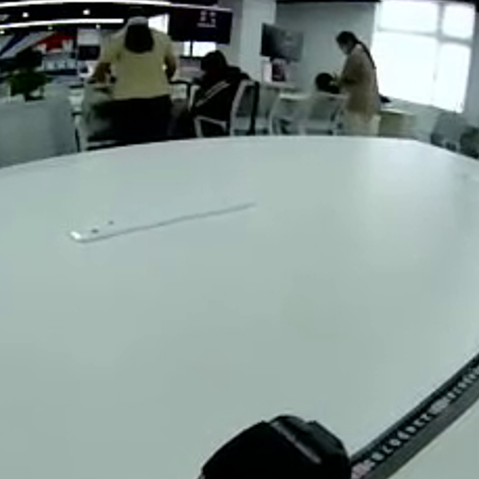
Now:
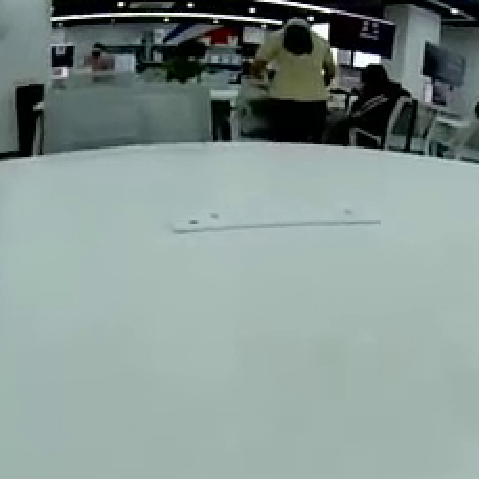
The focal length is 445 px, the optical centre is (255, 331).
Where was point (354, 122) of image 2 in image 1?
[198, 111]
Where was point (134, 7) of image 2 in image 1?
out of view
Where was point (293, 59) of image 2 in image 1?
[136, 58]
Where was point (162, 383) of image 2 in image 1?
[128, 366]
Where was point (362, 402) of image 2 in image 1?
[288, 348]
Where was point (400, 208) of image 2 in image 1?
[267, 189]
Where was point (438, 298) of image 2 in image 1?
[321, 260]
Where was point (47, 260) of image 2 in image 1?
out of view
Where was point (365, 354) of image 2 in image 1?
[277, 313]
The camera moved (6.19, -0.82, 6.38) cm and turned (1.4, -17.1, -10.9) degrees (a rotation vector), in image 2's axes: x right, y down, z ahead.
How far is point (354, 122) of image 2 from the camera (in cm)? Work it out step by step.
Same point in image 1: (198, 111)
Lens distortion: too large to triangulate
Depth by eye: about 297.4 cm
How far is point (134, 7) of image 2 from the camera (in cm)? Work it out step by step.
Same point in image 1: out of view, so can't triangulate
Depth by eye: about 516.9 cm
